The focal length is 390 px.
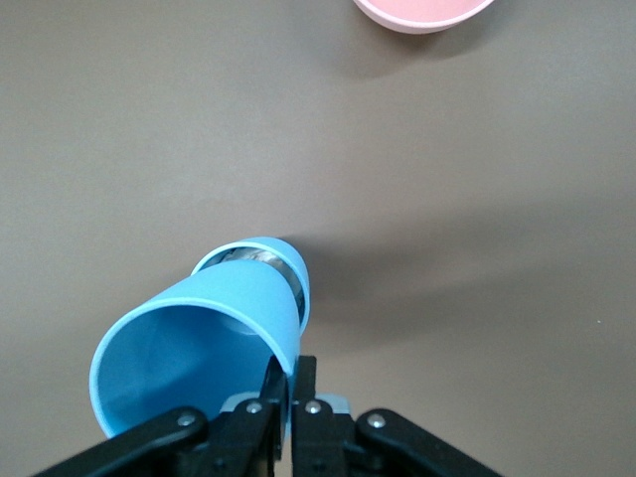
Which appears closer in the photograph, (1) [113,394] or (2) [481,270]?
(1) [113,394]

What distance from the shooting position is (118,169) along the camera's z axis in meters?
0.339

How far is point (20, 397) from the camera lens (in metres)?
0.370

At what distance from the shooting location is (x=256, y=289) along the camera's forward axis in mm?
169

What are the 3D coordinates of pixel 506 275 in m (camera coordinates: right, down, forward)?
(0.165, 0.032, 0.340)

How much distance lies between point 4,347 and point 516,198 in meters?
0.492

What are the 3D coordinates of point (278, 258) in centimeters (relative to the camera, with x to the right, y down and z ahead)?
(-2.7, 1.2, 24.5)

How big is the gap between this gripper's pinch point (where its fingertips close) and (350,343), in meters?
0.196

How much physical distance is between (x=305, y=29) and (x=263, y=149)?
0.105 meters

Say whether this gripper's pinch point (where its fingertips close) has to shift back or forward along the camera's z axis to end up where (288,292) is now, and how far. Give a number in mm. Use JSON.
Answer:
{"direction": "forward", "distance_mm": 41}

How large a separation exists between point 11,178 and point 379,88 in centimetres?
33.6

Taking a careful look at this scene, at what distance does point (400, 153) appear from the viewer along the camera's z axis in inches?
12.97

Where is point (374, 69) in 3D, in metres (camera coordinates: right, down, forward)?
(0.045, -0.143, 0.321)

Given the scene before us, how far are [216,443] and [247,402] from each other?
24 mm

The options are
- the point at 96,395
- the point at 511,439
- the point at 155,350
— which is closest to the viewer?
the point at 96,395

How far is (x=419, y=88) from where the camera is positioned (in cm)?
32.2

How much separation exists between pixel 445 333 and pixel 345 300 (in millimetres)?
96

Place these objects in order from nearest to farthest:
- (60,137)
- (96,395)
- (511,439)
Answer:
1. (96,395)
2. (60,137)
3. (511,439)

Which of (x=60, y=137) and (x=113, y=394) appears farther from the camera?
(x=60, y=137)

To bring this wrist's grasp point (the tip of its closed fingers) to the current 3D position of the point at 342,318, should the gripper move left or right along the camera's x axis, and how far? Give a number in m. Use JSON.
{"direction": "right", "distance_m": 0.031}

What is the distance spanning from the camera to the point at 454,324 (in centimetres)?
34.7

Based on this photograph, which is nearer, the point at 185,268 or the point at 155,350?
the point at 155,350

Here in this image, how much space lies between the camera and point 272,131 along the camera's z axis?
331mm

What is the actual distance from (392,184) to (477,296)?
12.7 cm

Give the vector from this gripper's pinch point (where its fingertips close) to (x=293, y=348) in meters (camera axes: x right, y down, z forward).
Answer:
(0.000, -0.016, -0.007)

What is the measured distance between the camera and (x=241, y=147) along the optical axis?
33.3 cm

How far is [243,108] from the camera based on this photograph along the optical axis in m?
0.329
